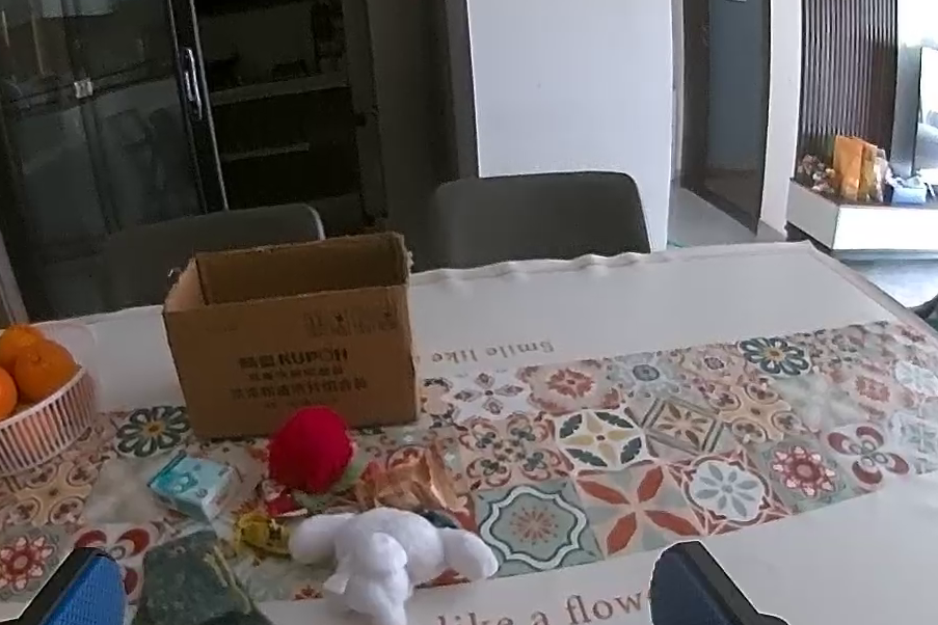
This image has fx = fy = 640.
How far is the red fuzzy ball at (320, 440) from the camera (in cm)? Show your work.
Physical size ≈ 7.6 cm
Endpoints: (284, 484), (340, 416)
Size in pixels = sqrt((340 - 284)^2 + (484 - 416)^2) = 88 px
Distance from the camera = focal length * physical size / size in pixels = 640 * 7.6 / 88 = 55.3 cm
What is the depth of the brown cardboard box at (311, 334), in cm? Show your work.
Physical size ≈ 22.4 cm
Endpoints: (171, 347), (410, 326)
Size in pixels = sqrt((410 - 171)^2 + (347 - 326)^2) = 240 px
Distance from the camera = focal length * physical size / size in pixels = 640 * 22.4 / 240 = 59.7 cm
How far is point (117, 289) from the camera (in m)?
0.964
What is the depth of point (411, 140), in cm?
187.6
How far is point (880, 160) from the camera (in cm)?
210.1
